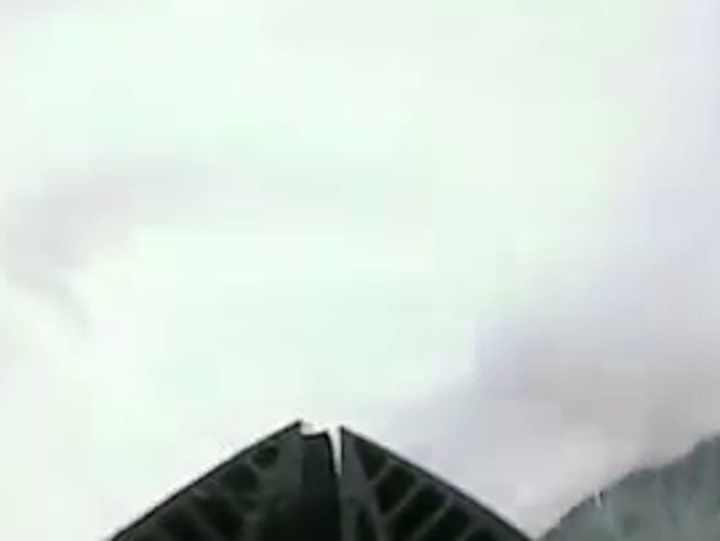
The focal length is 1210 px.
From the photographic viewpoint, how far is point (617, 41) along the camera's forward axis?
0.17 meters

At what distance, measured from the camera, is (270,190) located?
0.18 meters

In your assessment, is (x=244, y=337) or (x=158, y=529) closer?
(x=158, y=529)

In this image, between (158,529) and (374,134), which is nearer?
(158,529)

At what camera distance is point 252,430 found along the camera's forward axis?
0.19m

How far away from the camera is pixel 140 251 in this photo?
18.4 cm

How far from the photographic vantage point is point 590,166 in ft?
0.57

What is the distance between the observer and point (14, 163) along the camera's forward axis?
0.591ft

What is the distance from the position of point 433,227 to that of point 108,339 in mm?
54

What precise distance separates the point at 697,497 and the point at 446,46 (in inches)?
3.30

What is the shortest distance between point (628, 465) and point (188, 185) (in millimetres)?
79

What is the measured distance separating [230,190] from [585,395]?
0.200 feet

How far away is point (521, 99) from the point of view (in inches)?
6.76

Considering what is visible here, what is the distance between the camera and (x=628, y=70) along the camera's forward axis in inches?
6.67

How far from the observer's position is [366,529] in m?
0.12

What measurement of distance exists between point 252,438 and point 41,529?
0.04 meters

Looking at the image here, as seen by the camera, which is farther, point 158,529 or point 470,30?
point 470,30

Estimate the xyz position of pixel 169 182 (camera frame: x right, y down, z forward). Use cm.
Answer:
(-2.8, -1.3, 18.0)

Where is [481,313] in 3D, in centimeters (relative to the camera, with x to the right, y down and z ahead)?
(1.8, 0.6, 17.8)

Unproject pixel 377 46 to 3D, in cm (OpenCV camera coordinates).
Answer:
(0.2, -3.1, 17.1)

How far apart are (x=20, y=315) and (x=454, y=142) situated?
0.07m
